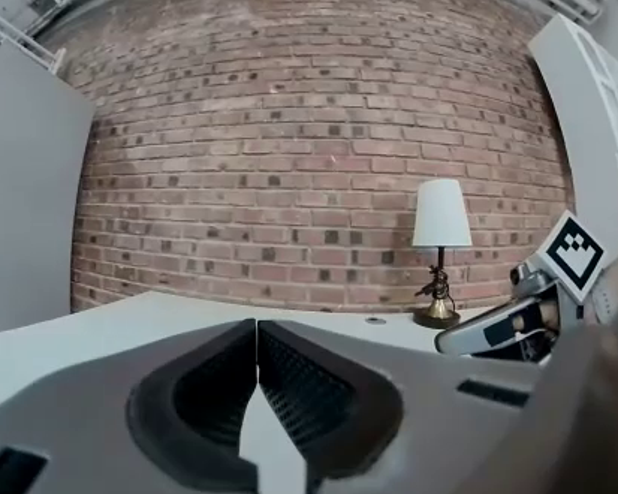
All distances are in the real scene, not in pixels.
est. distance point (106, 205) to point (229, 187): 0.52 meters
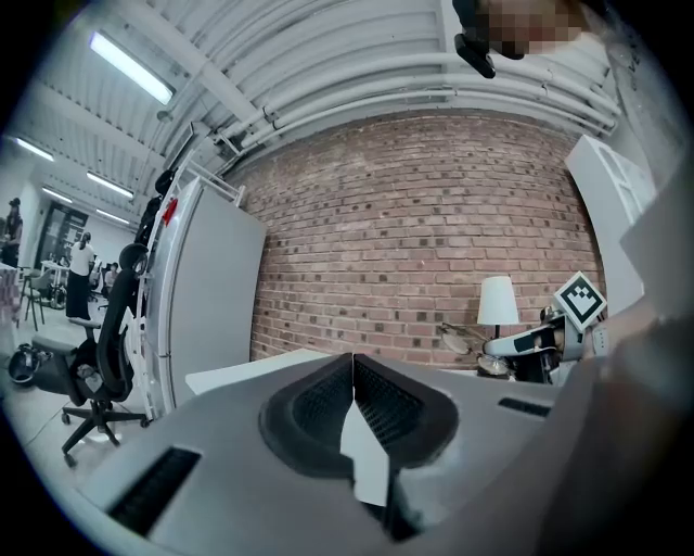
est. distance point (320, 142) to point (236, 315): 1.46 meters
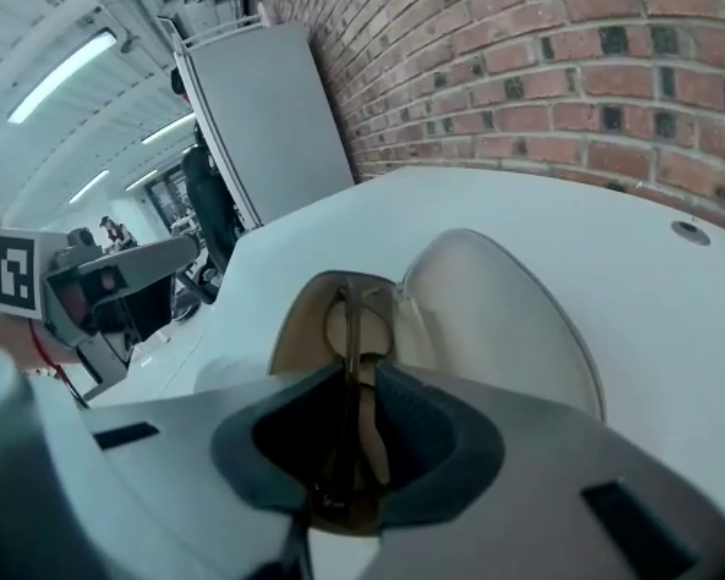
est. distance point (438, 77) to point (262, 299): 0.60 meters
